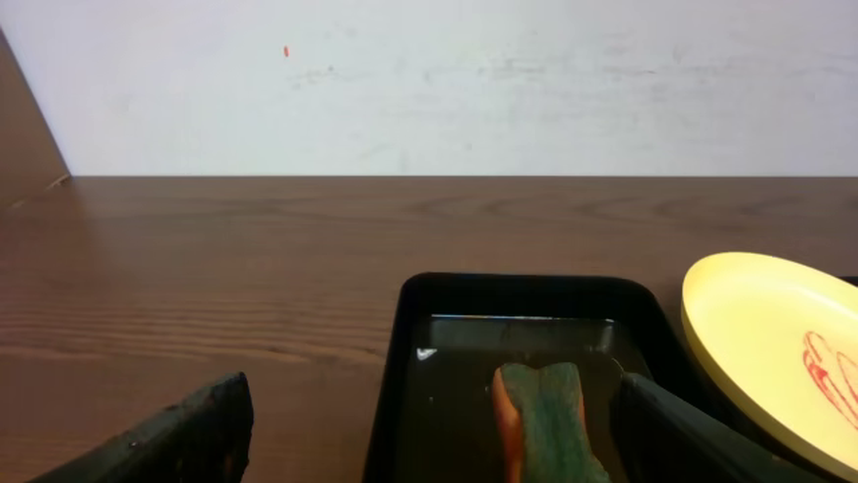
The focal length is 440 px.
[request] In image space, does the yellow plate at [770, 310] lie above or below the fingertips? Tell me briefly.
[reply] The yellow plate at [770, 310] appears above the fingertips in the picture.
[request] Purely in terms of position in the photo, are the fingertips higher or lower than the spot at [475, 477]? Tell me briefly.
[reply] In the photo, the fingertips appear higher than the spot at [475, 477].
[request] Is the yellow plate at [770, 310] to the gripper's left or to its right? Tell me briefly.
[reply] Looks like right.
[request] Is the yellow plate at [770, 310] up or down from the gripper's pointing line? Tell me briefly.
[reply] It's down in the gripper's frame.
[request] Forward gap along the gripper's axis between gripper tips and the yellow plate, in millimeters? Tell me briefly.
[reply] Estimated 195 mm.
